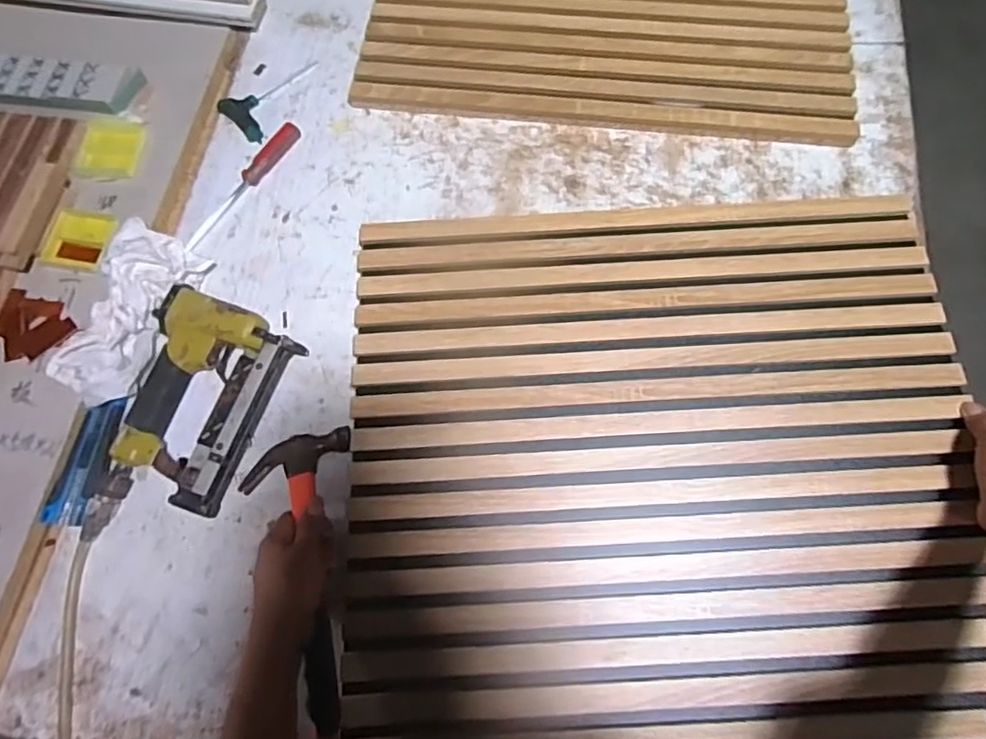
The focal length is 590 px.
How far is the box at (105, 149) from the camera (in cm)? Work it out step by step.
Edge pixels: (77, 149), (144, 149)
Physical size ≈ 7.6 cm
Size in pixels = 144 - 77 = 67 px
Distance from the camera = focal length · physical size / size in pixels = 590 · 7.6 / 67 = 66.9 cm
